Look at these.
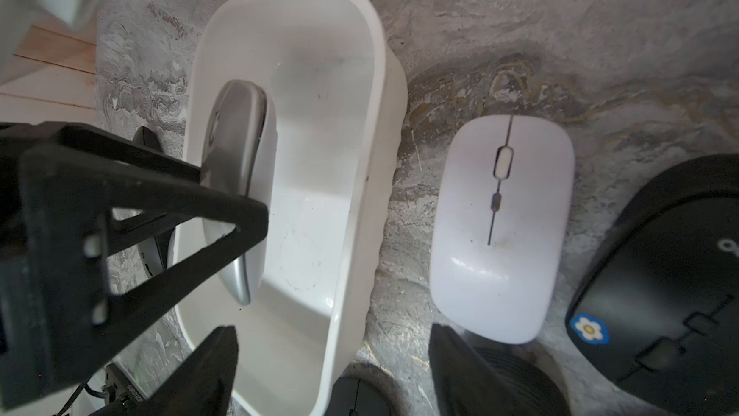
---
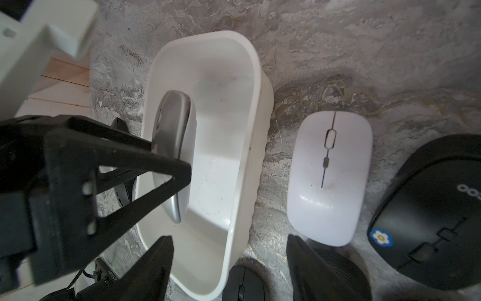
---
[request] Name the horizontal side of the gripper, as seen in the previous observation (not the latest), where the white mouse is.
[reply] Right
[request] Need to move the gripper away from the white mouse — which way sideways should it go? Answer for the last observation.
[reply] Left
